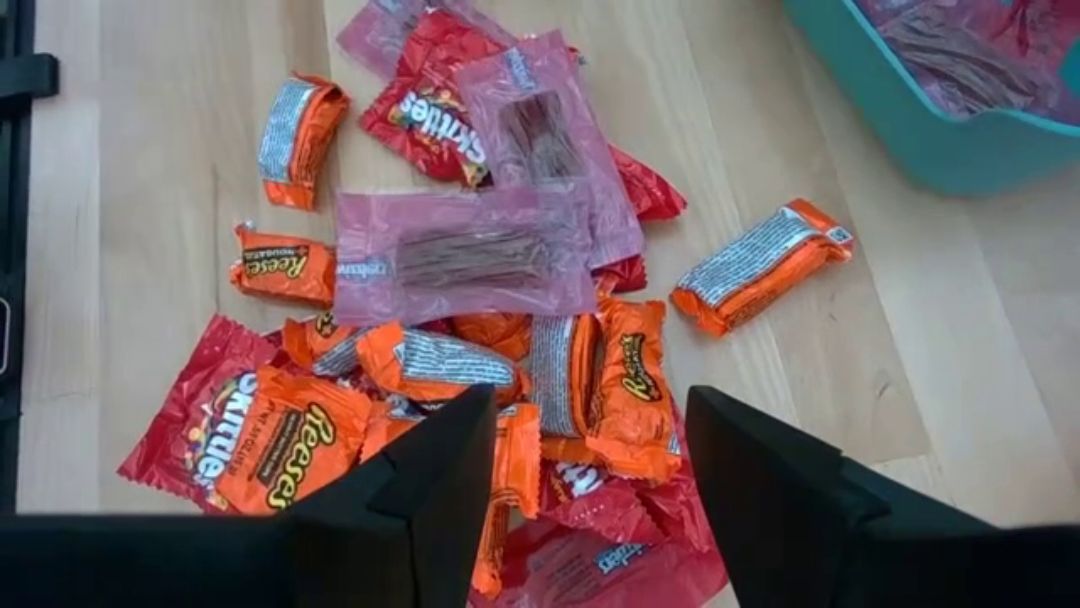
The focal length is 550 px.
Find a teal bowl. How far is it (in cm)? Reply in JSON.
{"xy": [969, 157], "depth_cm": 20.1}
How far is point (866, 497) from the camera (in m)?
0.06
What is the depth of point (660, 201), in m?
0.24
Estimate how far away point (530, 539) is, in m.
0.23
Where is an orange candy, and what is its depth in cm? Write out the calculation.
Pixel: (287, 267)
Endpoints: (279, 296), (288, 237)
Size in the image = √((288 − 279)² + (296 − 237)²) = 60 px
Real size ≈ 2.8 cm
Depth = focal length × real size ÷ size in the image = 550 × 2.8 ÷ 60 = 25.7 cm
